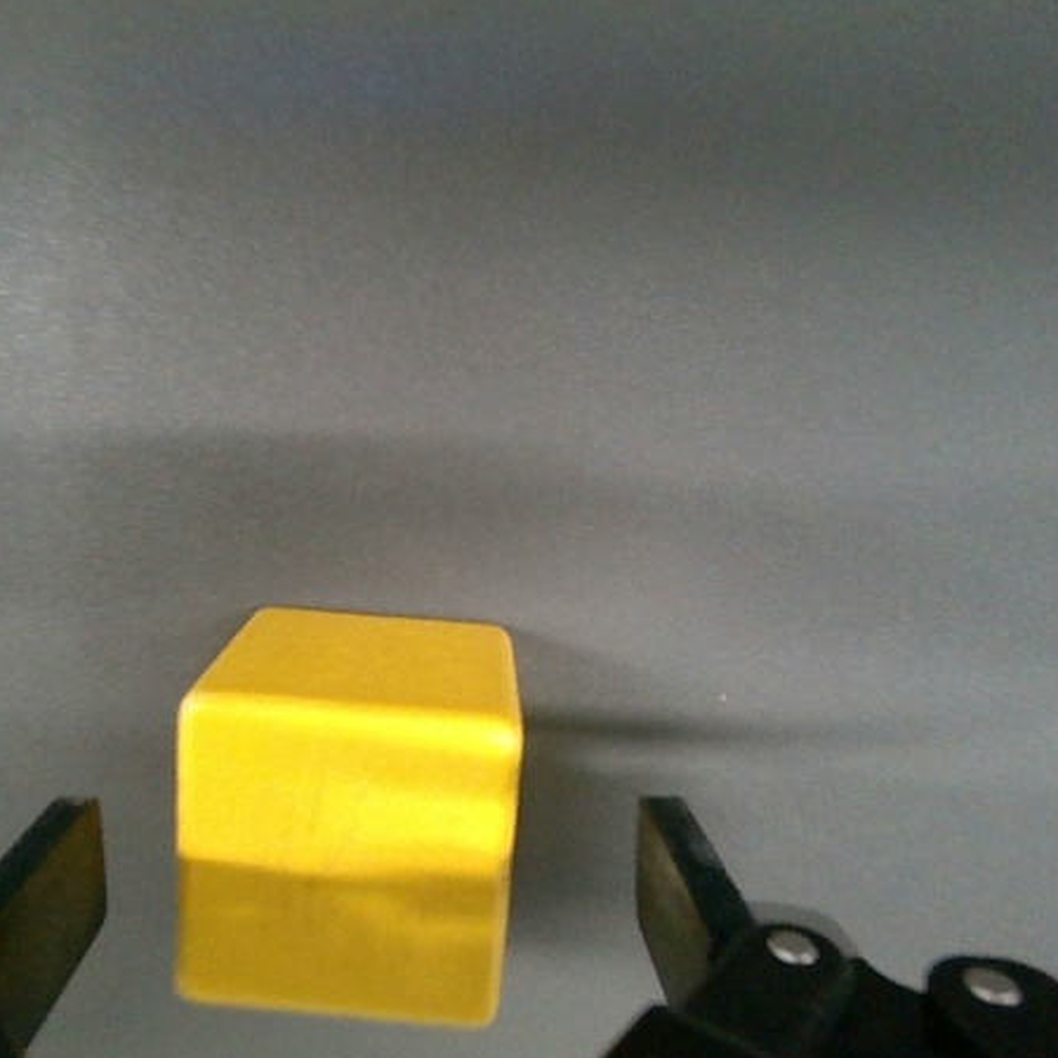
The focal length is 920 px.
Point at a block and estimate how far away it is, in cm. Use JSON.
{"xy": [349, 741], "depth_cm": 12.6}
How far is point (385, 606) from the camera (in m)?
0.171
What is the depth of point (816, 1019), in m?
0.093
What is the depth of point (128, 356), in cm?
16.7
